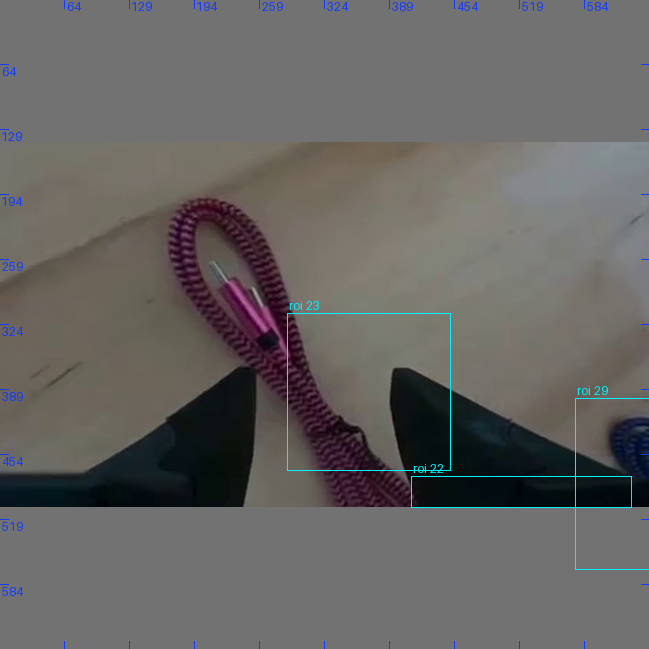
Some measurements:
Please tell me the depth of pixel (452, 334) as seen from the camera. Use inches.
Looks like 6.6 inches.
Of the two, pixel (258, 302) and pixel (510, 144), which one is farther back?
Probably pixel (510, 144).
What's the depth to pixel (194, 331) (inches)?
5.3 inches.
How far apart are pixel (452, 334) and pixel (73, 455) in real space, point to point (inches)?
Somewhere around 5.2 inches.
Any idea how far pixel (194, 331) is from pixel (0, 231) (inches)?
The distance is about 2.4 inches.
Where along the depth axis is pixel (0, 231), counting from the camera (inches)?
Maybe 4.5 inches.
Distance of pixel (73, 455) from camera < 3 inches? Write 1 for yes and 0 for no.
0
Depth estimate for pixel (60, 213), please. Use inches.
Maybe 4.7 inches.
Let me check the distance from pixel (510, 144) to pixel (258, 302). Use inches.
4.7 inches
